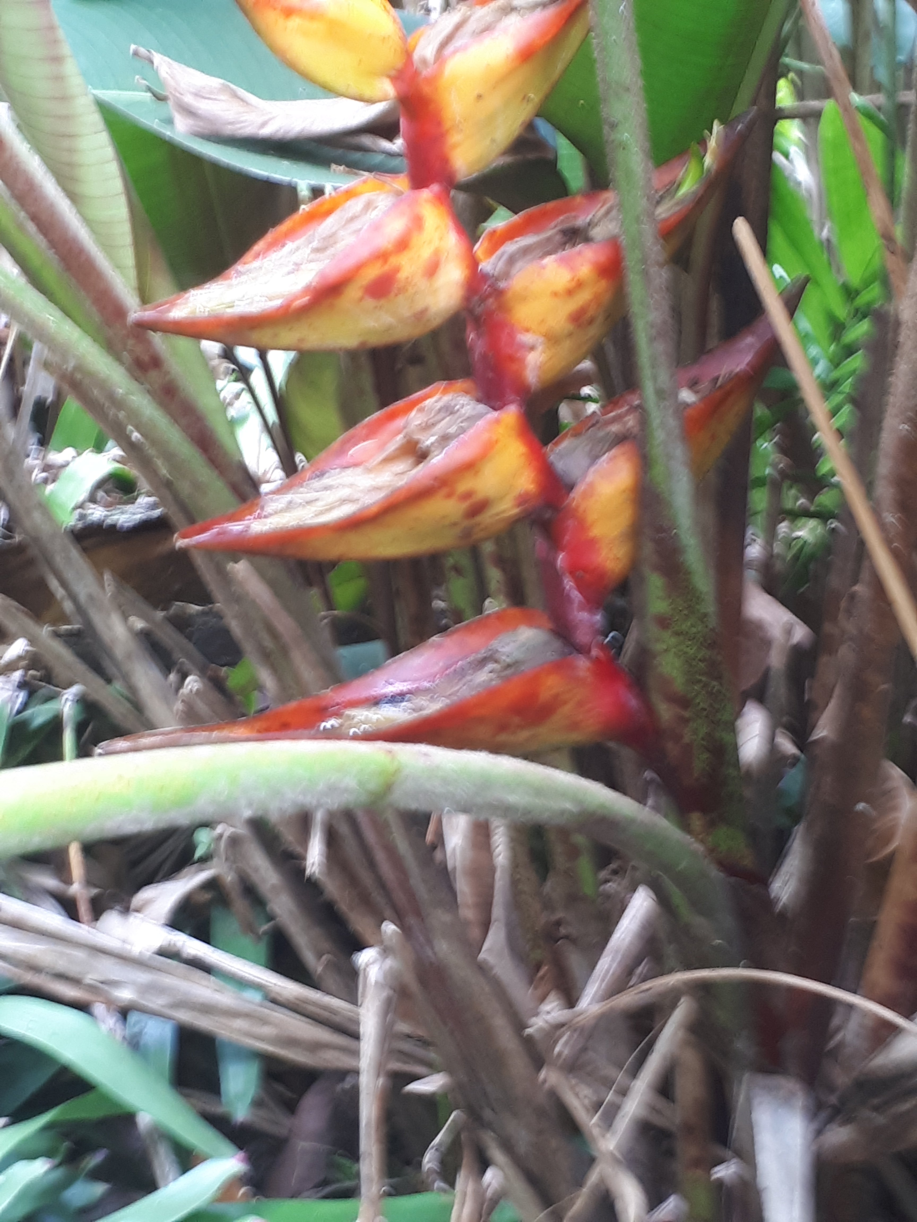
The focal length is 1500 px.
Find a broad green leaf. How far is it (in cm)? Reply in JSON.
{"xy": [228, 1051], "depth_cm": 54.6}
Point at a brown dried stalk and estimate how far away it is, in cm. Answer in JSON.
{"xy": [466, 1008], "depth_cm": 46.4}
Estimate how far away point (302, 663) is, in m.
0.50
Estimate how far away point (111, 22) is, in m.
0.55
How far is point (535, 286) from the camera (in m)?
0.39
